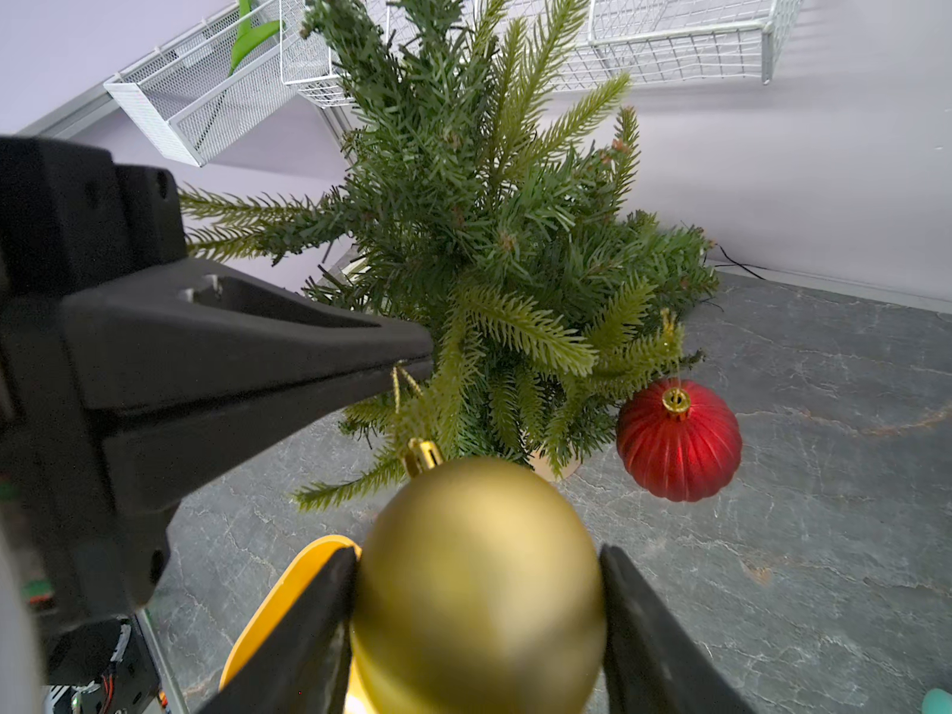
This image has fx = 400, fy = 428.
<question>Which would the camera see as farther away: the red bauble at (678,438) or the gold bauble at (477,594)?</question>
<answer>The red bauble</answer>
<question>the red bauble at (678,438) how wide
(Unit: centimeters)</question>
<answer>5.3 cm</answer>
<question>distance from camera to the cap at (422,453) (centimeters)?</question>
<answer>9.7 cm</answer>
